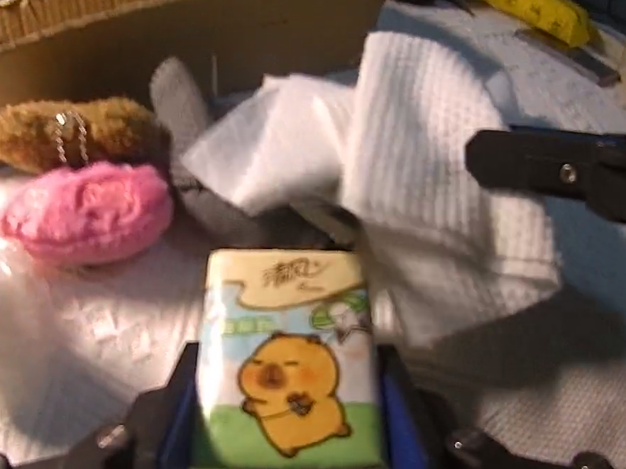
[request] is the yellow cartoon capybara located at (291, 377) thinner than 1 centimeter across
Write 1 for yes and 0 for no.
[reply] 0
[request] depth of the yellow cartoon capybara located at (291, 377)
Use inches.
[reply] 3.9 inches
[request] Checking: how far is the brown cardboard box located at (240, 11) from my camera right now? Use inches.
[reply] 7.8 inches
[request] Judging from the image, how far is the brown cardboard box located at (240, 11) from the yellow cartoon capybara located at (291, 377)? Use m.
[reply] 0.182 meters
